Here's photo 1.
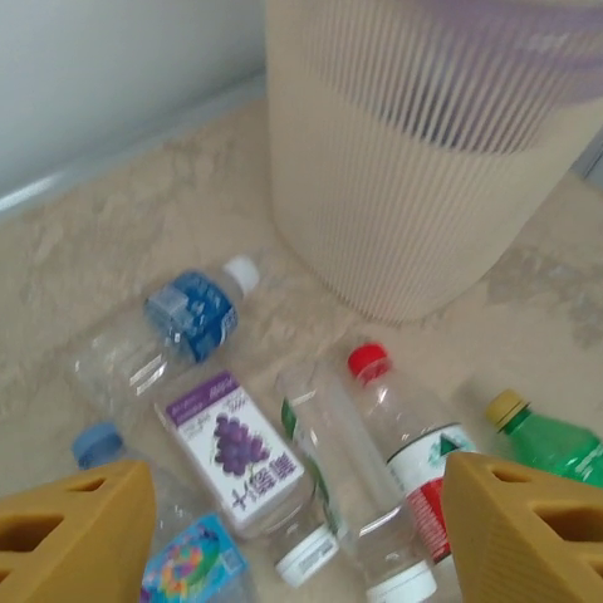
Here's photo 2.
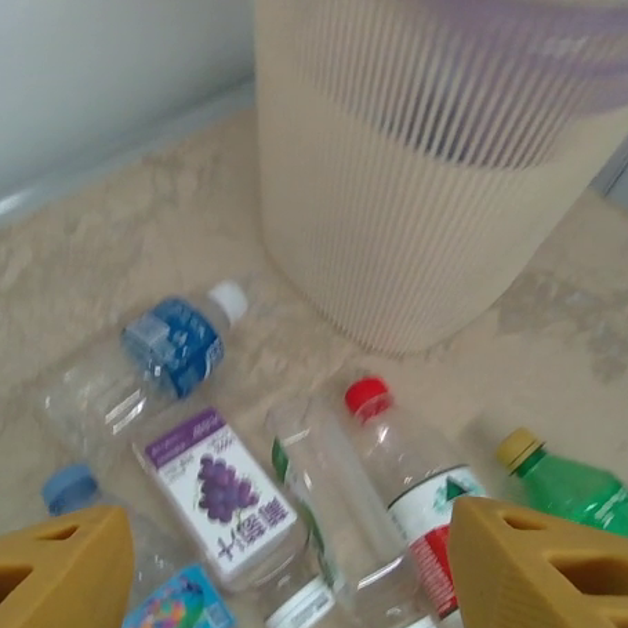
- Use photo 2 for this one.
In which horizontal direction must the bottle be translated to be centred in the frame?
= left
